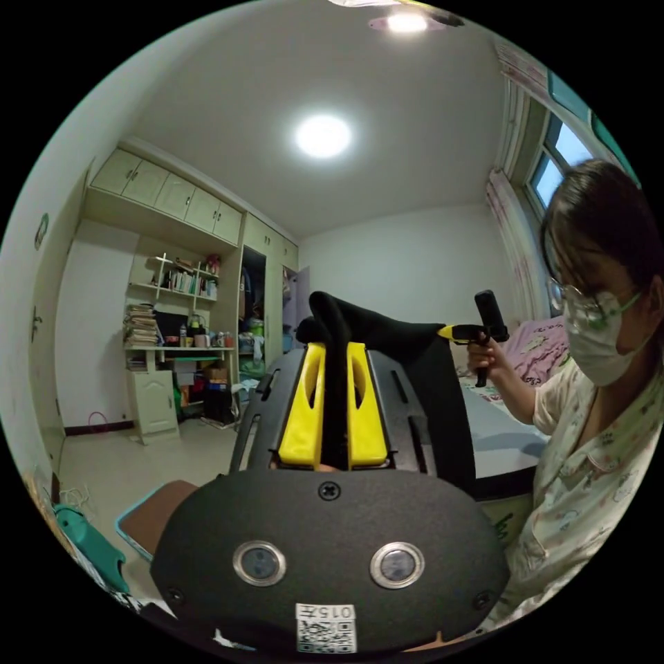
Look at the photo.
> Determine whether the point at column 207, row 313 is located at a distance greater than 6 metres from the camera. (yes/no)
No
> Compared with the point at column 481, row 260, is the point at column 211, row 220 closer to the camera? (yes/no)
Yes
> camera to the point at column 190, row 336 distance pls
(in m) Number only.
2.13
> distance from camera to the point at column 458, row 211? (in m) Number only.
2.60
